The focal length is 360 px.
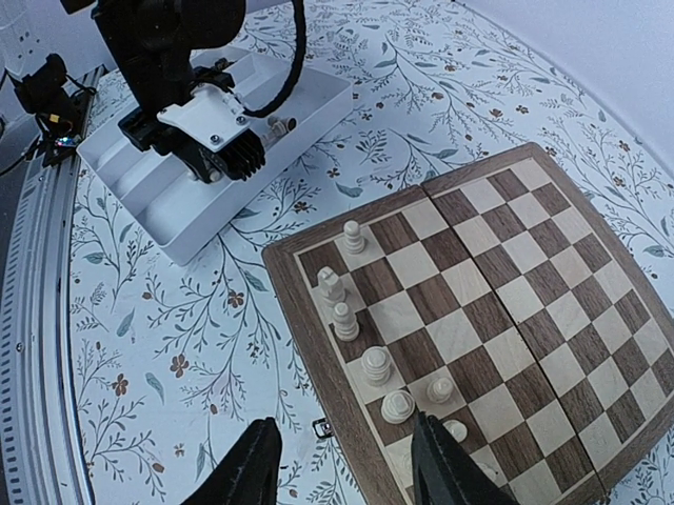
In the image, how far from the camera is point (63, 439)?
22.9cm

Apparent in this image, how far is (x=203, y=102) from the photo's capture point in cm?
25.5

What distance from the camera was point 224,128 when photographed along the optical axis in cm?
24.6

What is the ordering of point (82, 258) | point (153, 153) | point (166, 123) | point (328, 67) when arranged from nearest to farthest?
point (166, 123) → point (82, 258) → point (153, 153) → point (328, 67)

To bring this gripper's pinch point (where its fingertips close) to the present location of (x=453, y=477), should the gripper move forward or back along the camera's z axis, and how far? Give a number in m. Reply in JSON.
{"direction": "back", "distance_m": 0.031}

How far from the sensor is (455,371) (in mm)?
219

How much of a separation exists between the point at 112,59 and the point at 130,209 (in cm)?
53.6

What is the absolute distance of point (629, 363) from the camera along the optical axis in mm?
200

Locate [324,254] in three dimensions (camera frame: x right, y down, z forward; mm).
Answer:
(-10, 3, 273)

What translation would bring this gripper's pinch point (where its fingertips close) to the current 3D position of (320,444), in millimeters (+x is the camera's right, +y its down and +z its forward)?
(-14, 83, 132)

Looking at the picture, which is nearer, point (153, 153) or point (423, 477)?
point (423, 477)

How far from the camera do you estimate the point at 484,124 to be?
36.7 centimetres

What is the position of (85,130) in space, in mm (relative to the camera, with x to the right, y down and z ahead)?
(-411, -193, 462)

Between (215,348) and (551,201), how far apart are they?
31.2 cm

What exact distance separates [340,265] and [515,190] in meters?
0.17

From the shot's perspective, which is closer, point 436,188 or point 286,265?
point 286,265

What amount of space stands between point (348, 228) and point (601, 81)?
0.46m

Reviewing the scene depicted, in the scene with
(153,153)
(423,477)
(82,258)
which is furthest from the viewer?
(153,153)

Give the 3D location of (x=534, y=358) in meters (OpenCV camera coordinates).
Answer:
(0.135, 0.075, 0.215)

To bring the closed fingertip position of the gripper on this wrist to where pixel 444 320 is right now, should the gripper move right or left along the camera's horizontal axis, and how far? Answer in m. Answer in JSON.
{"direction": "right", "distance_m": 0.072}

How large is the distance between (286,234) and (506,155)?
0.22 meters

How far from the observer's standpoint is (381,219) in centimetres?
28.4

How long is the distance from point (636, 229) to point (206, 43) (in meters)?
0.41

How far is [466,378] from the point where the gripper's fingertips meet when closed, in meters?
0.15

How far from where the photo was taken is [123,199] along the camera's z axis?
0.32m

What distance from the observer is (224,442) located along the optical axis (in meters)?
0.23

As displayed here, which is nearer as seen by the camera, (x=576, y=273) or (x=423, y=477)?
(x=423, y=477)
